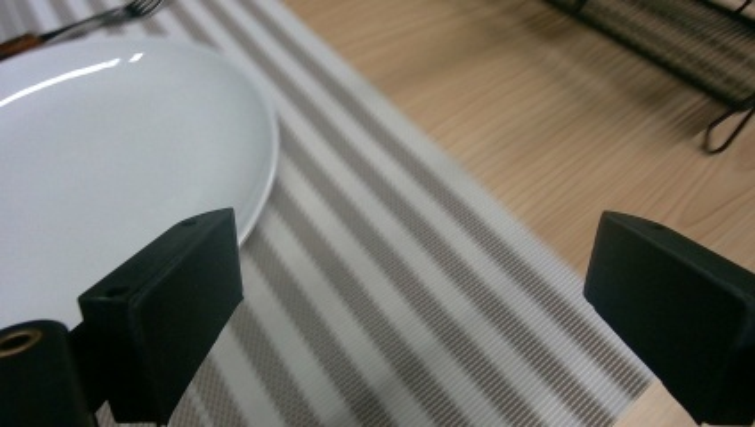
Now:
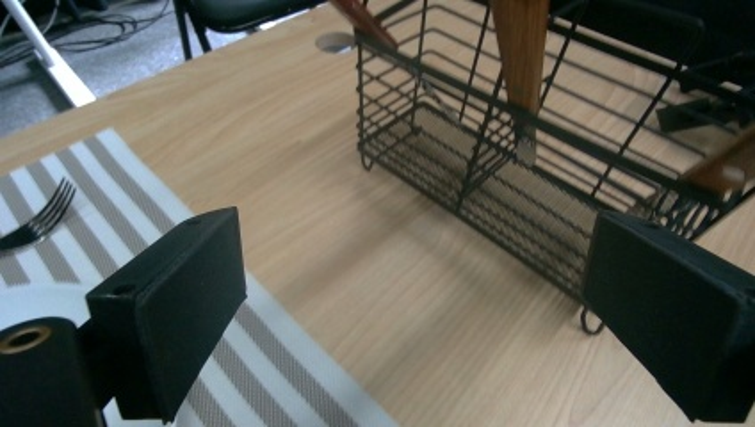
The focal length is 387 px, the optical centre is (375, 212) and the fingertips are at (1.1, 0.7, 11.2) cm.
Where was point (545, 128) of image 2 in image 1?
out of view
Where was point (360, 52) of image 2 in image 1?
out of view
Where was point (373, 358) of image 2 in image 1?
[471, 141]
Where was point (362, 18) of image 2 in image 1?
out of view
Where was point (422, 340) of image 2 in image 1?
[524, 135]
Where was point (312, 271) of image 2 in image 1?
[411, 66]
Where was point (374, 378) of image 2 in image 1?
[471, 157]
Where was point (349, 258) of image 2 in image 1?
[449, 62]
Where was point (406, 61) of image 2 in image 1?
out of view
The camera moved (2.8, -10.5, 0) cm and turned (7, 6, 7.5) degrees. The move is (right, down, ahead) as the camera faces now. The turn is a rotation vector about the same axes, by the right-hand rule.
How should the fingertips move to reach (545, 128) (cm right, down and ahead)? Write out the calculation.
In image 1: out of view, so can't triangulate
Estimated depth ≈ 17.2 cm
Right of the camera = (x − centre x) × depth / focal length = (545 − 375) × 17.2 / 387 = 7.6 cm
Down from the camera = (y − centre y) × depth / focal length = (128 − 212) × 17.2 / 387 = -3.7 cm
From the fingertips = (right, down, depth) − fingertips = (7.6, -3.7, 17.2) − (1.1, 0.7, 11.2) = (6.5, -4.4, 6.0) cm
Between the fingers? no
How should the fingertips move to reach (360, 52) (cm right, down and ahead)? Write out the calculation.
In image 1: out of view, so can't triangulate
Estimated depth ≈ 23.7 cm
Right of the camera = (x − centre x) × depth / focal length = (360 − 375) × 23.7 / 387 = -0.9 cm
Down from the camera = (y − centre y) × depth / focal length = (52 − 212) × 23.7 / 387 = -9.8 cm
From the fingertips = (right, down, depth) − fingertips = (-0.9, -9.8, 23.7) − (1.1, 0.7, 11.2) = (-2.0, -10.5, 12.5) cm
Between the fingers? no
